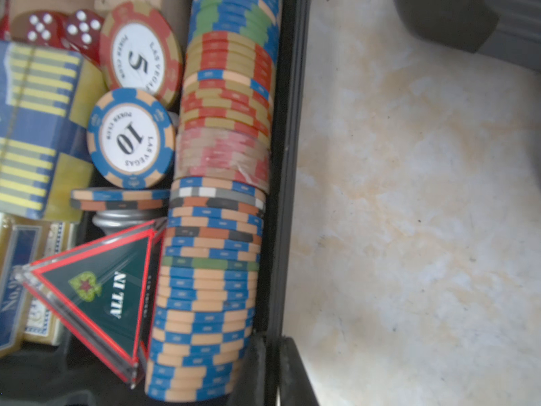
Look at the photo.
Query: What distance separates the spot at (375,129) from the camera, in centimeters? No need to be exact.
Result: 12 centimeters
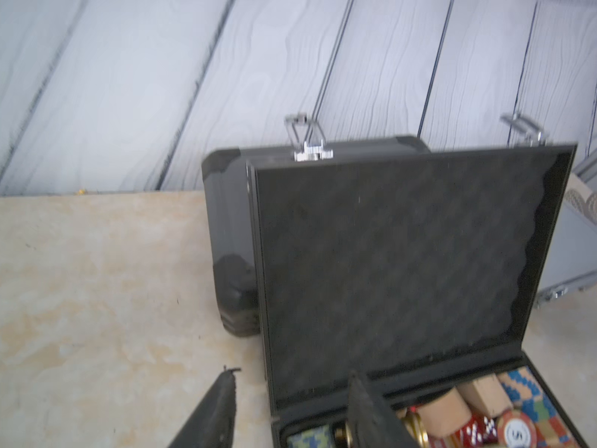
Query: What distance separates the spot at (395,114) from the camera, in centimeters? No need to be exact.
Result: 41 centimeters
